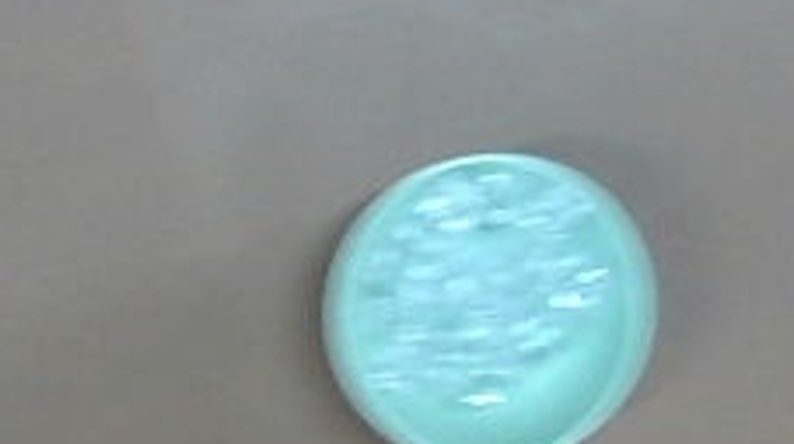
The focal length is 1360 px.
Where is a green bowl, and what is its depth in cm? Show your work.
Location: (575, 382)
Opposite edges: (323, 311), (655, 311)
Span in pixels = 655 - 323 = 332 px
True span ~ 14.3 cm
Depth = focal length * true span / span in pixels = 1360 * 14.3 / 332 = 58.6 cm
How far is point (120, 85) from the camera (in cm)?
60.1
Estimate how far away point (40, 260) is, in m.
0.604
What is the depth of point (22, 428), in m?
0.610
